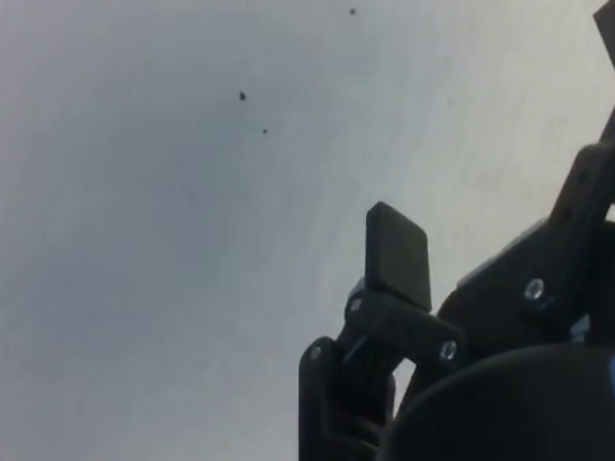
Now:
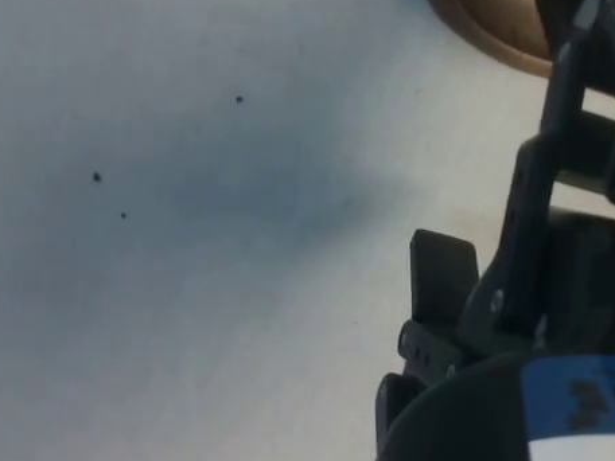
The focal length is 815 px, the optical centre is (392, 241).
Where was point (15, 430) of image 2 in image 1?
[184, 349]
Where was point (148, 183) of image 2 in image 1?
[283, 99]
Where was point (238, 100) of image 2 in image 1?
[352, 12]
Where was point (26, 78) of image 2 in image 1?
[184, 10]
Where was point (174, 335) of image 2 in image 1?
[311, 247]
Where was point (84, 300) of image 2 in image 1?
[236, 216]
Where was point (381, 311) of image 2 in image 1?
[490, 213]
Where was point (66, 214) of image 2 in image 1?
[219, 134]
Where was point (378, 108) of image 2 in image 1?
[470, 8]
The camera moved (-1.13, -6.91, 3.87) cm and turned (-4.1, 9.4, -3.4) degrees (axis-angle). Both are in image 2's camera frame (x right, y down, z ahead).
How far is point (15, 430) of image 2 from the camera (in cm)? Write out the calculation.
Same point in image 1: (184, 349)
Lens distortion: small
With the camera's turn undone = (184, 349) rotated by (4.1, -9.4, 3.4) degrees = (31, 277)
Parallax in y = 277 − 430 = -153 px
Pixels from centre = 277 − 241 = 36 px
Depth = (focal length × move down − pixels from centre × move ahead) ÷ parallax = (815 × (-6.91) − 36 × 3.87) ÷ (-153) = (-5631.65 − 139.32) ÷ (-153) = -5770.97 ÷ (-153) = 37.7 cm
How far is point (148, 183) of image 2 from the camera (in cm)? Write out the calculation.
Same point in image 1: (283, 99)
Lens distortion: small
With the camera's turn undone = (283, 99) rotated by (4.1, -9.4, 3.4) degrees = (151, 21)
Parallax in y = 21 − 183 = -162 px
Pixels from centre = 21 − 241 = -220 px
Depth = (focal length × move down − pixels from centre × move ahead) ÷ parallax = (815 × (-6.91) − (-220) × 3.87) ÷ (-162) = (-5631.65 − (-851.4)) ÷ (-162) = -4780.25 ÷ (-162) = 29.5 cm
